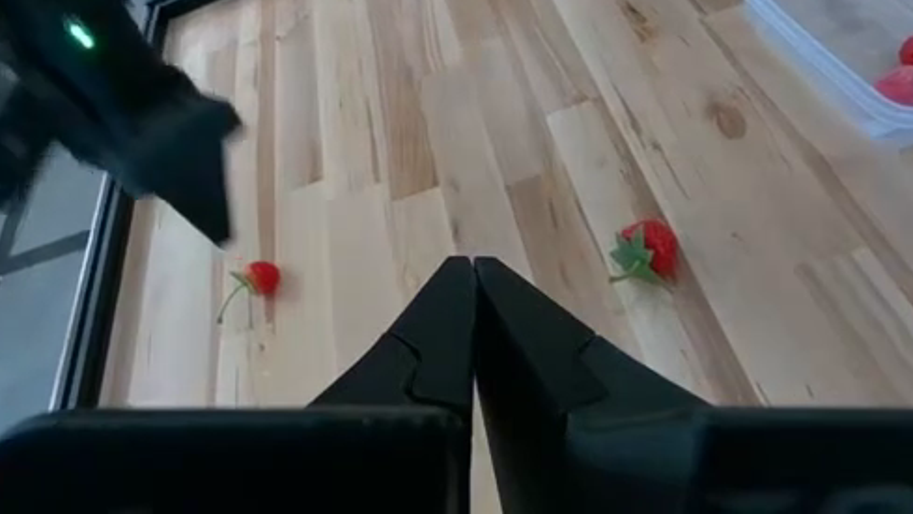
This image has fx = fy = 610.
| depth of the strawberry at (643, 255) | 13 in |
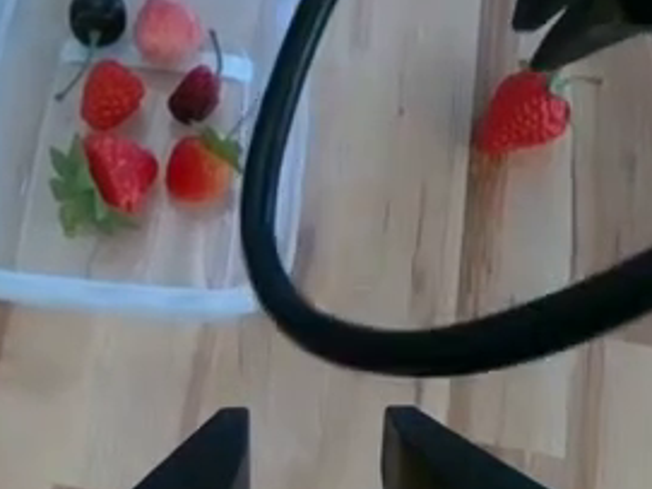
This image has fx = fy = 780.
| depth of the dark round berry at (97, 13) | 13 in |
